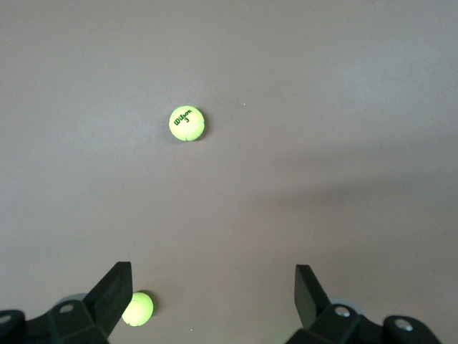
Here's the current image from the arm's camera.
Q: To reach the ball at (187, 125), how far do I go left or right, up or down, forward or back? Give it in cm. No need to be exact. Say it as you would aloud.
A: Seven centimetres left; twelve centimetres up; thirty-seven centimetres forward
